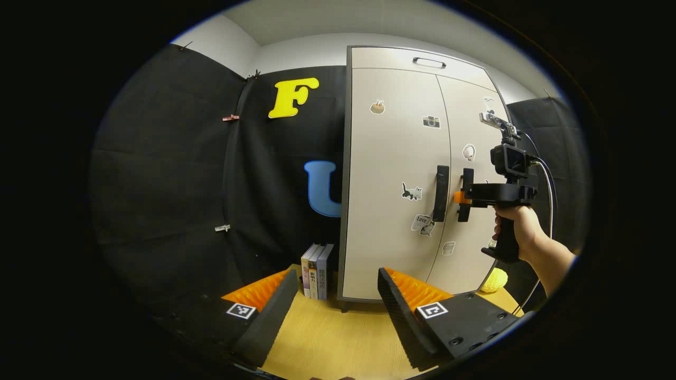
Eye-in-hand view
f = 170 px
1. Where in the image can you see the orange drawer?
I can't answer that: there isn't an orange drawer in the photo.
